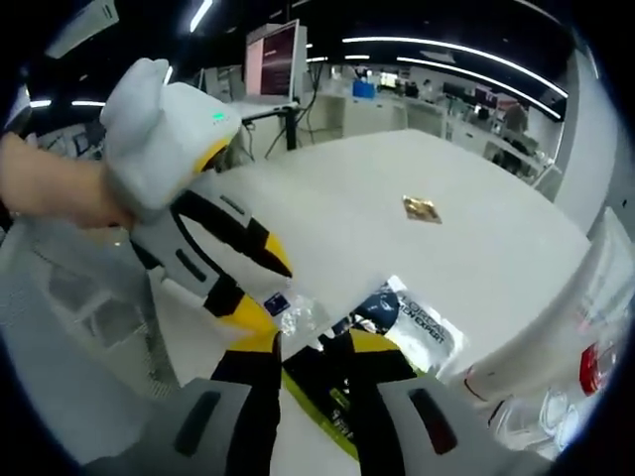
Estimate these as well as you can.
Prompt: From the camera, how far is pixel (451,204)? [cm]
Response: I'd estimate 35.3 centimeters.

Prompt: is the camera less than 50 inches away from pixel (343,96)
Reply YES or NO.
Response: NO

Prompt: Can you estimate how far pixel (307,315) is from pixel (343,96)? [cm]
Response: About 297.7 centimeters, straight-line.

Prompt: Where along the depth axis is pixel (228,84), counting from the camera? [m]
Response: 3.590 meters or so.

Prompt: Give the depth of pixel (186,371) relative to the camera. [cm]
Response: It's 14.3 centimeters away.

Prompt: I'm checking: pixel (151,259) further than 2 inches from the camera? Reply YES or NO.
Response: YES

